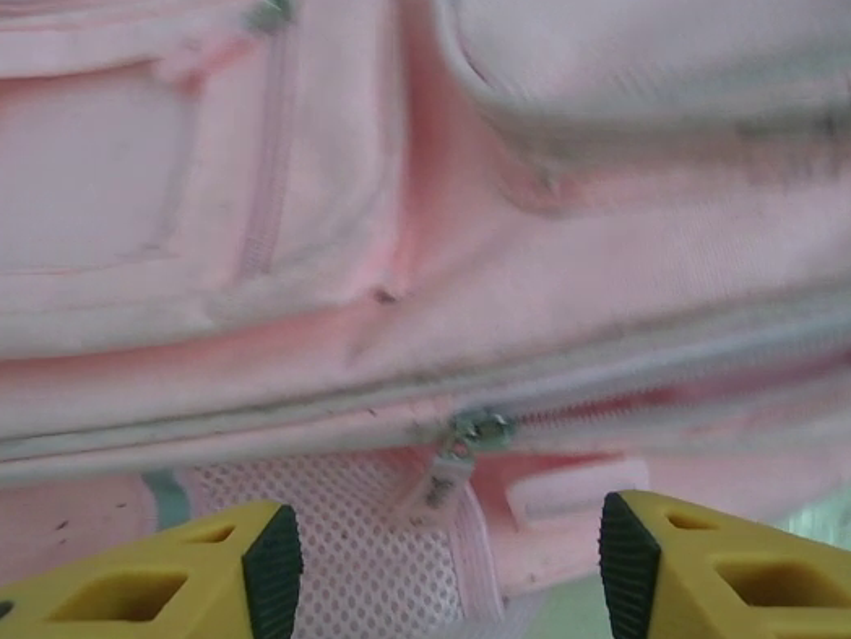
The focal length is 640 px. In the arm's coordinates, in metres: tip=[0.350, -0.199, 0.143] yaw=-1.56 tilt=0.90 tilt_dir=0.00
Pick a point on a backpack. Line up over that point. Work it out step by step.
Backpack: at (429, 352)
Where the gripper would land: (448, 558)
Error right in the image ≈ -0.005 m
Error up in the image ≈ 0.038 m
Image right, in the arm's axes = (cos(yaw), sin(yaw)) = (cos(-1.56), sin(-1.56)) = (0.011, -1.000)
Image up, in the arm's axes = (-sin(yaw), cos(yaw)) = (1.000, 0.011)
Move = error right · image right + error up · image up = -0.005 · (0.011, -1.000) + 0.038 · (1.000, 0.011) = (0.038, 0.005) m
New position = tip + move = (0.350, -0.199) + (0.038, 0.005) = (0.388, -0.194) m
Distance to move = √(0.038² + 0.005²) = 0.038 m
Lined up before moving (within 0.02 m)? 0.038 ≥ 0.02, so no
